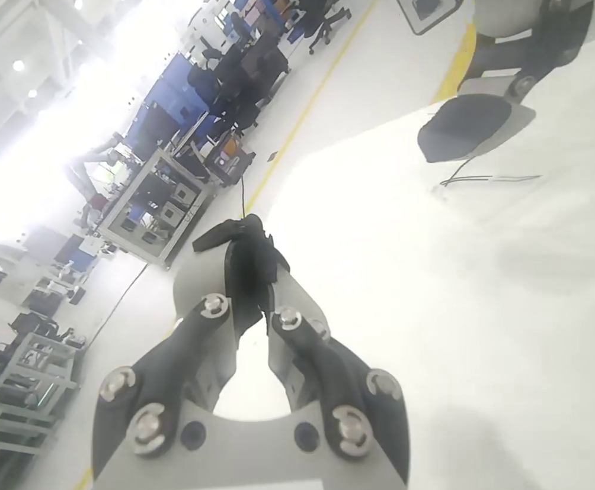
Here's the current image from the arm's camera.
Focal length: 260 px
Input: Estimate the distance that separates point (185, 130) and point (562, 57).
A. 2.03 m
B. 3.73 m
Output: B
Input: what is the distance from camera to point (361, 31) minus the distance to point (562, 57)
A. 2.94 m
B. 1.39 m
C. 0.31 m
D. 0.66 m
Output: A
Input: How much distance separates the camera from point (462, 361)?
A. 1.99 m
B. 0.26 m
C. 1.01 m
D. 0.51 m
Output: B
